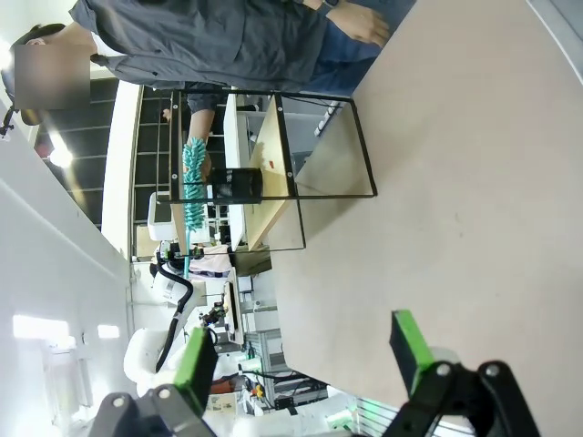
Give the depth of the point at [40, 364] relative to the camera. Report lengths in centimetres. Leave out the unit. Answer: 190.8
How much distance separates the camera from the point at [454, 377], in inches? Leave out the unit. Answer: 3.5
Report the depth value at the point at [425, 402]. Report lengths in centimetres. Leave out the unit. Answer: 8.0
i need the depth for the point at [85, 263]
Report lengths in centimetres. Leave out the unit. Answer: 329.4
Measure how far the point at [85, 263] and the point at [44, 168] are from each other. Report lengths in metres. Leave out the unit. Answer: 1.386
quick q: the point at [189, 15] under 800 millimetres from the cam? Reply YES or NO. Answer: YES
